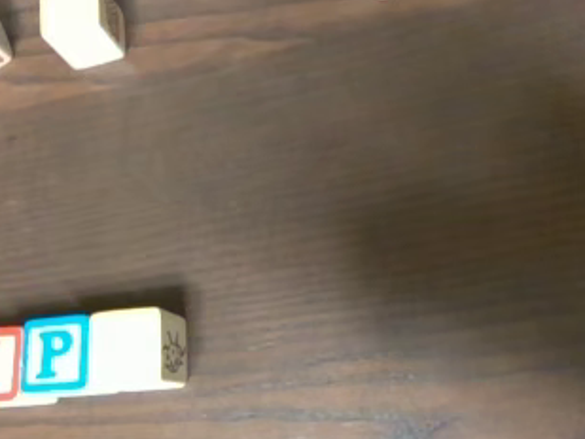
From where the picture was taken, the surface at (50,231) is about 294 millimetres away.
From the look of it, the surface at (495,273) is 248 millimetres from the camera.
The depth of the surface at (178,42) is 313 millimetres.
Checking the surface at (69,14) against the surface at (570,421), the one with less depth is the surface at (570,421).
